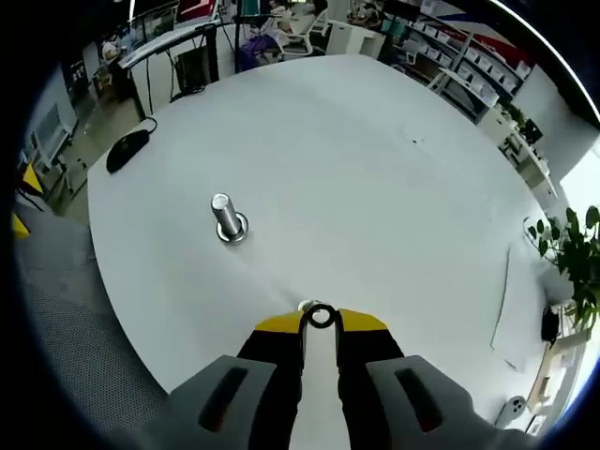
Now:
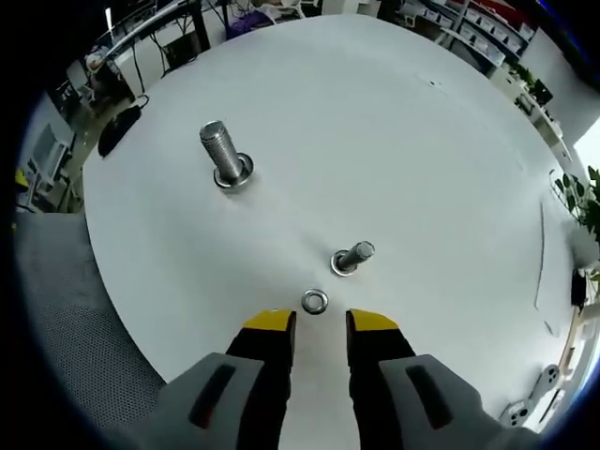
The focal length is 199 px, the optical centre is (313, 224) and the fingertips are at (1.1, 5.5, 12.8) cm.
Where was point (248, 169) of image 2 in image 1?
[245, 228]
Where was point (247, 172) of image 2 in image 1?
[244, 231]
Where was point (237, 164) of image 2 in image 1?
[236, 224]
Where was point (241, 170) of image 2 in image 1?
[239, 228]
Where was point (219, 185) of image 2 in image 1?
[220, 237]
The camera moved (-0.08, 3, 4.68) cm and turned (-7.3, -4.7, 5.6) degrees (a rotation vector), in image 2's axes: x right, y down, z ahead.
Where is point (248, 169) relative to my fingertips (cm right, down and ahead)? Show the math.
Match in image 1: (245, 228)
Lens distortion: too large to triangulate
Depth ≈ 15.3 cm
Right of the camera ≈ -5.3 cm
Down from the camera ≈ -4.6 cm
Offset = (right, down, depth) − fingertips = (-5.3, -4.6, 15.3) − (1.1, 5.5, 12.8) = (-6.4, -10.1, 2.5) cm
If I closed now, would that point be between the fingertips? no
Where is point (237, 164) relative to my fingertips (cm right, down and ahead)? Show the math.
Match in image 1: (236, 224)
Lens distortion: too large to triangulate
Depth ≈ 14.2 cm
Right of the camera ≈ -5.9 cm
Down from the camera ≈ -4.7 cm
Offset = (right, down, depth) − fingertips = (-5.9, -4.7, 14.2) − (1.1, 5.5, 12.8) = (-7.0, -10.2, 1.4) cm
If I closed now, would that point be between the fingertips? no
